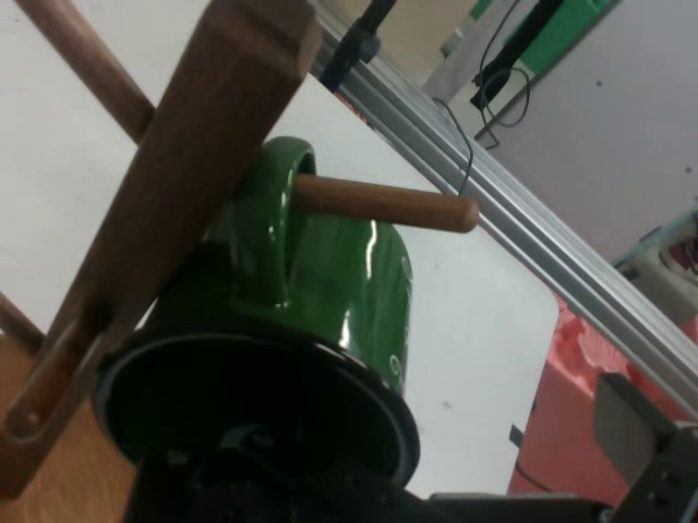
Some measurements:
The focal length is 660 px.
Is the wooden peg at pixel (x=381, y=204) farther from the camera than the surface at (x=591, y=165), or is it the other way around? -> the surface at (x=591, y=165)
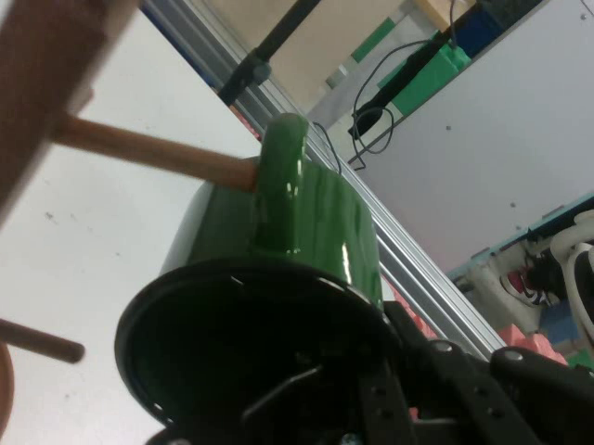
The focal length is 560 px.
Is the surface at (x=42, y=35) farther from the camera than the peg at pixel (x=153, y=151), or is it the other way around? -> the peg at pixel (x=153, y=151)
